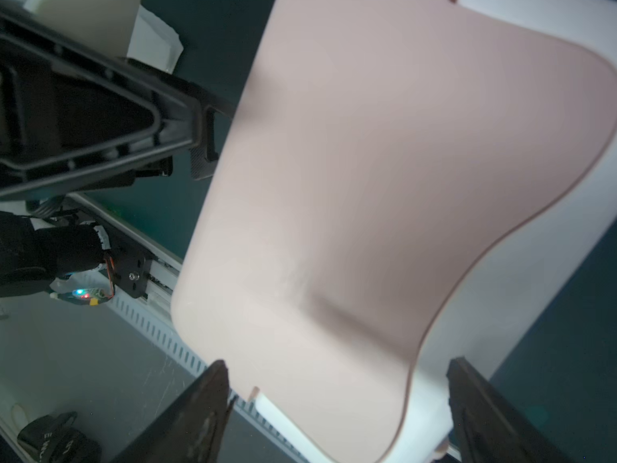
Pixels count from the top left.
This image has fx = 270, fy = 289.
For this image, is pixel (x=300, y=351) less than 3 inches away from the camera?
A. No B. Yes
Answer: A
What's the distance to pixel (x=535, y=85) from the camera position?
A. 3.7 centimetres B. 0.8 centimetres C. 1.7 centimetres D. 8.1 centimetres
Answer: D
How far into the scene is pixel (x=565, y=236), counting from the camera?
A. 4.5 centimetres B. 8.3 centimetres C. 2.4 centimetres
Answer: B
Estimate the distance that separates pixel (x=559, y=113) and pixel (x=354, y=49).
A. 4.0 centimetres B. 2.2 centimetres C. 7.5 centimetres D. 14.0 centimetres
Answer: C
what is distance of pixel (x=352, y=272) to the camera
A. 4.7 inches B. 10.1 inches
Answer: A
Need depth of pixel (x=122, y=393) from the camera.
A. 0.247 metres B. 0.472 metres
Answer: B
